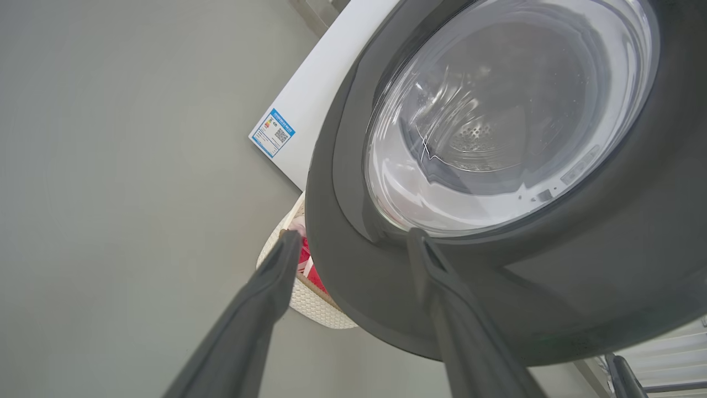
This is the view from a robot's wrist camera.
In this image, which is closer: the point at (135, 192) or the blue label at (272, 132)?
point at (135, 192)
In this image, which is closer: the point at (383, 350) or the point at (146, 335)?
point at (146, 335)
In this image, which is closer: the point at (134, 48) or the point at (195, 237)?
point at (195, 237)
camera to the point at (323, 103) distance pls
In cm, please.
54.9
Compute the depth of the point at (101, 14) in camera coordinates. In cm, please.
57.2
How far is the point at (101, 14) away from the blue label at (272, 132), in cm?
46.7
